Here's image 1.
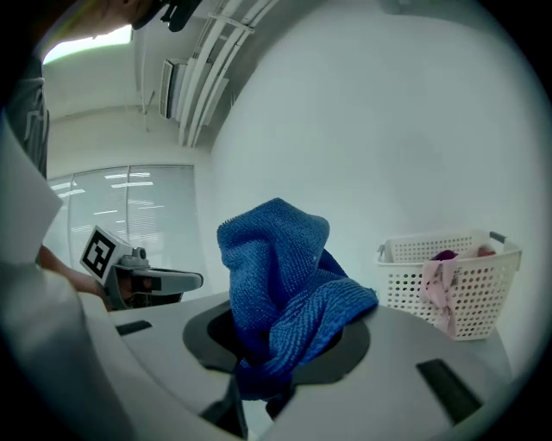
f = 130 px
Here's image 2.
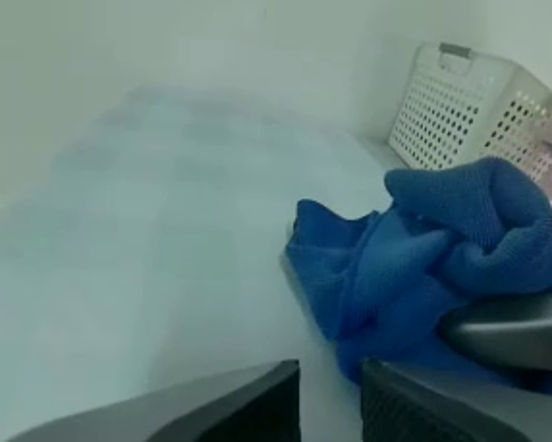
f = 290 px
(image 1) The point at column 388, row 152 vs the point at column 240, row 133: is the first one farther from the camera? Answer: no
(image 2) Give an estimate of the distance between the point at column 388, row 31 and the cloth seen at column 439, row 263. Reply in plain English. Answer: The straight-line distance between the point at column 388, row 31 and the cloth seen at column 439, row 263 is 19.2 inches.
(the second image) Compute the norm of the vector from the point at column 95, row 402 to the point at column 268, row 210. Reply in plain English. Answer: In the real scene, the point at column 95, row 402 and the point at column 268, row 210 are separated by 7.3 inches, point to point.
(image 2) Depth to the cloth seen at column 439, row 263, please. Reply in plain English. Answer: In camera coordinates, the cloth seen at column 439, row 263 has a depth of 4.4 inches.
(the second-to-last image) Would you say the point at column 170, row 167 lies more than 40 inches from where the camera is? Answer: yes
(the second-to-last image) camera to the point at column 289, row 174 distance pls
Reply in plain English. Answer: The point at column 289, row 174 is at a depth of 27.9 inches.
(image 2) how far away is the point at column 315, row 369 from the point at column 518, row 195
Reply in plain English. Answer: distance from the point at column 518, row 195 to the point at column 315, row 369 is roughly 5.0 inches
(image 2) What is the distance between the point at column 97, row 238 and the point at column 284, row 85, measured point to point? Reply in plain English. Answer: Measured point to point, the point at column 97, row 238 and the point at column 284, row 85 are 16.3 inches apart.
